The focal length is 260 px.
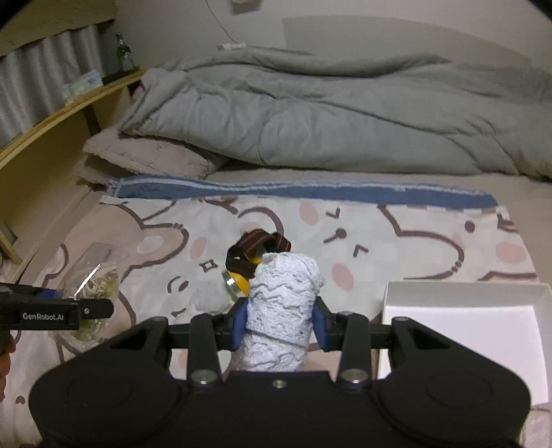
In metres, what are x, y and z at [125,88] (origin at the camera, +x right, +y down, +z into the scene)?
(-0.609, -0.592, 0.743)

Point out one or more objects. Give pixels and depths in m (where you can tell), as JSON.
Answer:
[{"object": "white box", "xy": [459, 309], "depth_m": 0.279}, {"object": "beige pillow", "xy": [148, 154], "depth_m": 0.574}, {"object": "wooden shelf", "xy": [62, 110]}, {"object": "grey duvet", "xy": [328, 113], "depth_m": 0.574}, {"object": "crumpled white wad", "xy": [210, 298], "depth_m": 0.366}]

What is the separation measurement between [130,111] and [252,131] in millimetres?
331

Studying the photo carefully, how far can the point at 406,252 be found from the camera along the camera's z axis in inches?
14.47

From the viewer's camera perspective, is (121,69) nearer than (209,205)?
No

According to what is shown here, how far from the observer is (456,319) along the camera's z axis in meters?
0.272

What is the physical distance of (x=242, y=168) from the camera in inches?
26.39

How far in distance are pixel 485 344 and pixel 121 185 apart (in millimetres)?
837

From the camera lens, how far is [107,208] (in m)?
0.545

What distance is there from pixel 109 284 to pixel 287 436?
0.229m

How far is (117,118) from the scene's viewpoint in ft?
2.729

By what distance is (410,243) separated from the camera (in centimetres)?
37.6

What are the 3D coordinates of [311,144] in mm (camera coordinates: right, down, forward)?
(71, -220, 566)

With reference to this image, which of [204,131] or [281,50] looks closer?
[204,131]

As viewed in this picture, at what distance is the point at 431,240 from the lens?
374mm

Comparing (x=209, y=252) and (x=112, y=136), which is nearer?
(x=209, y=252)

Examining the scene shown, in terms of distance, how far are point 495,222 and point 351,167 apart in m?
0.346

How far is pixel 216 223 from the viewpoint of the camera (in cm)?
47.0
